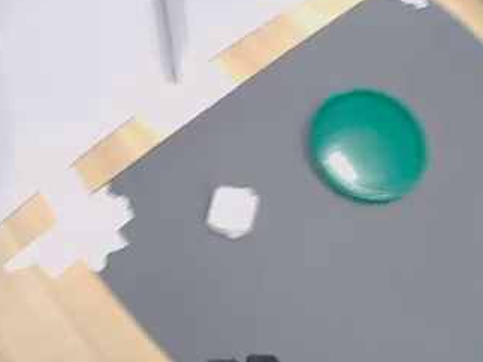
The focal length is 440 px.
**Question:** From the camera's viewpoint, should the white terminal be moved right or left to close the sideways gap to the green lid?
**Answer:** right

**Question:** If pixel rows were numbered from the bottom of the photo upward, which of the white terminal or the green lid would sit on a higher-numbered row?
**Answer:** the green lid

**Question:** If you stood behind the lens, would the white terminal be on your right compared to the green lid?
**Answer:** no

